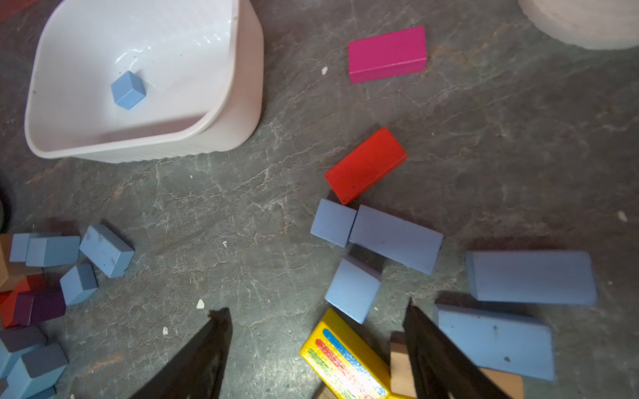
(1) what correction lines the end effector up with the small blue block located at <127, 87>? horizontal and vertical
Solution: Left 22.0 cm, up 7.6 cm
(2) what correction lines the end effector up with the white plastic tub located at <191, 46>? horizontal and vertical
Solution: Left 14.5 cm, up 11.6 cm
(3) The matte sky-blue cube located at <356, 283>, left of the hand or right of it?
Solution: Right
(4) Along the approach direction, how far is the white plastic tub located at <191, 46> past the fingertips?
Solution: 24.0 cm
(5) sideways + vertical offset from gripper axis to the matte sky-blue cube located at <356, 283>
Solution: Right 2.7 cm, down 3.1 cm
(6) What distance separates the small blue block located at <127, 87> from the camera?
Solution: 25.9 cm
